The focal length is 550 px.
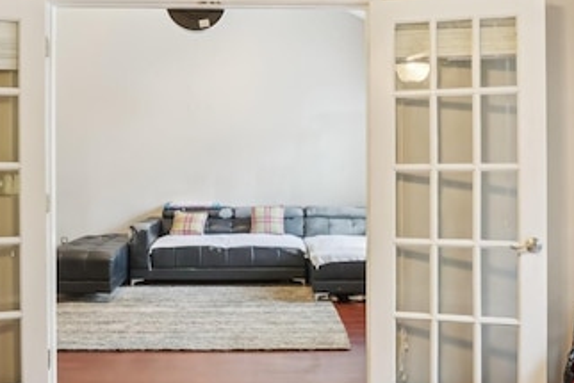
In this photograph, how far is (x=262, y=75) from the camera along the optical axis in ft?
22.7

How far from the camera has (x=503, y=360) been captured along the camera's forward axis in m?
2.66

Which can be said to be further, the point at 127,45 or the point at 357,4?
the point at 127,45

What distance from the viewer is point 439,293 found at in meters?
2.67

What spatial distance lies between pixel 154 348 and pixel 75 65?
4263 millimetres

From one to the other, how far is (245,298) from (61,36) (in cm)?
399

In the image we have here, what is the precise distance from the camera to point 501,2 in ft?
8.11

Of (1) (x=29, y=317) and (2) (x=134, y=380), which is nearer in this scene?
(1) (x=29, y=317)

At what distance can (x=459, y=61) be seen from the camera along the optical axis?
8.43 feet

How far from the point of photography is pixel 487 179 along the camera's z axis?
2.60 meters

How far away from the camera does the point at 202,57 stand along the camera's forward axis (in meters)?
6.85

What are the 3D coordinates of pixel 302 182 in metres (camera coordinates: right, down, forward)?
(0.18, -0.13, 7.02)

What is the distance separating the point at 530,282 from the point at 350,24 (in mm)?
5198

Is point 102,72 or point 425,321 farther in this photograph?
point 102,72

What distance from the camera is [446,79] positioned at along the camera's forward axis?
2592 millimetres

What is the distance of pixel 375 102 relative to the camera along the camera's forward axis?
2.60 metres

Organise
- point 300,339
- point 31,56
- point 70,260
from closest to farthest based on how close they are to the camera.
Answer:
point 31,56 → point 300,339 → point 70,260

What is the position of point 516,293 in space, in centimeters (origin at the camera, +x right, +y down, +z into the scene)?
(105, 46, 261)

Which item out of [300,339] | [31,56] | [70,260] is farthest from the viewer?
[70,260]

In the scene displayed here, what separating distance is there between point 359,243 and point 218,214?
1751mm

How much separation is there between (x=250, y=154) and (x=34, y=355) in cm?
458

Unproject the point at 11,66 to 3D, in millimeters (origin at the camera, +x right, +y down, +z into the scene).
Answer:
(-1278, -582, 2499)

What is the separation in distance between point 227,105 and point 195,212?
142 centimetres
